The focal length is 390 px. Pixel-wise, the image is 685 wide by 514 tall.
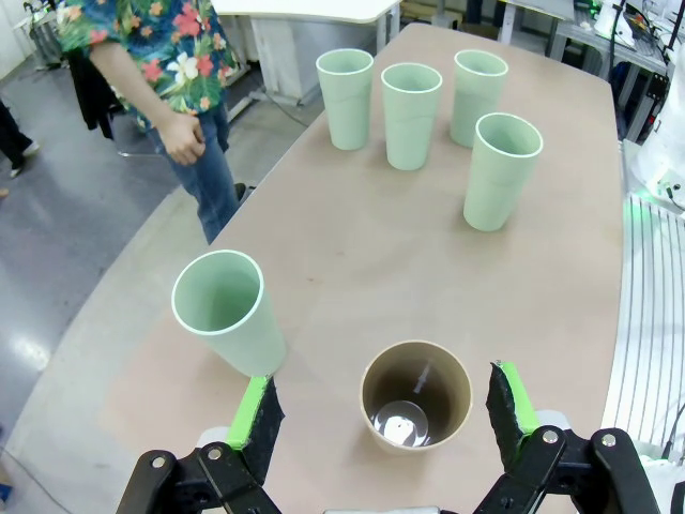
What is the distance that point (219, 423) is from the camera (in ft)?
1.381

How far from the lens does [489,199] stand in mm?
495

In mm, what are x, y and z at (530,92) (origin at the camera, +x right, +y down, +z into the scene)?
(426, -389, 756)

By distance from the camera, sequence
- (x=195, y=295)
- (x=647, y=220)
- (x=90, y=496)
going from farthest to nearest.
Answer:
(x=90, y=496), (x=647, y=220), (x=195, y=295)

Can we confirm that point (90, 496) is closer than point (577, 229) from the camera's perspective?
No

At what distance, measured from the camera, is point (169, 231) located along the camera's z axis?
5.935 feet

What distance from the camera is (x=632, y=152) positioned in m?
0.837

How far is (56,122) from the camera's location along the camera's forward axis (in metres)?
2.657

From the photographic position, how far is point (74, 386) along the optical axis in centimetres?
136.8

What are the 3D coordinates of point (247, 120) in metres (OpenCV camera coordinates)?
(-0.593, -0.886, 2.249)

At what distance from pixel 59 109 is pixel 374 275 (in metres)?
3.861

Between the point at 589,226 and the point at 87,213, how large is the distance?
2.397 metres

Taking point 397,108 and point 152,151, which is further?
point 152,151

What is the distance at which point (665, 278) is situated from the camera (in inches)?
25.09

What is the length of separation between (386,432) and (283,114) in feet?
7.184

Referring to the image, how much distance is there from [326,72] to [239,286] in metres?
0.349

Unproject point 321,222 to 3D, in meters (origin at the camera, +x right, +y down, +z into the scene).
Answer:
(-0.033, -0.062, 0.579)

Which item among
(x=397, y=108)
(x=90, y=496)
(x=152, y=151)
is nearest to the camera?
(x=397, y=108)

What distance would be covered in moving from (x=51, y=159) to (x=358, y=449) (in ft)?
10.364

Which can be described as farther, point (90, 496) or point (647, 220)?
point (90, 496)

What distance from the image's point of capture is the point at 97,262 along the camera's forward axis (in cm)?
174.0

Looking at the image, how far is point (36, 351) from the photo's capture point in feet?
4.799

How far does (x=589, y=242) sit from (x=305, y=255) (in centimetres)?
44.4
